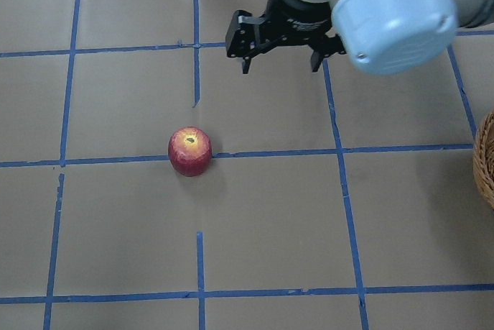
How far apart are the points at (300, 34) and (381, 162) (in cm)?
41.0
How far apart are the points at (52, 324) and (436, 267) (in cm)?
60.4
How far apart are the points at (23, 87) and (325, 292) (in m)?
0.66
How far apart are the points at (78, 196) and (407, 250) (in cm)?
54.8
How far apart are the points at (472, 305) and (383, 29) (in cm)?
59.7
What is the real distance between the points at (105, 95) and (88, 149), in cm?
11.4
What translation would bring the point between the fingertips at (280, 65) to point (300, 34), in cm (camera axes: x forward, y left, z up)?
-12.8, 0.2, 0.8
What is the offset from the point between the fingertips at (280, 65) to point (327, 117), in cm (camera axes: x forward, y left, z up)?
23.8, -12.9, -4.6
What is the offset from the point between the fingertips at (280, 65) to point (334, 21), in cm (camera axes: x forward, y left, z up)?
-28.3, 1.1, -2.2
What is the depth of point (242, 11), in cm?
56.9
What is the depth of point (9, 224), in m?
0.85
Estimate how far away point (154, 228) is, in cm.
83.4
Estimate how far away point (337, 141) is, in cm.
88.0
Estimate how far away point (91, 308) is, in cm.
78.5
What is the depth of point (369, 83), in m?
0.93
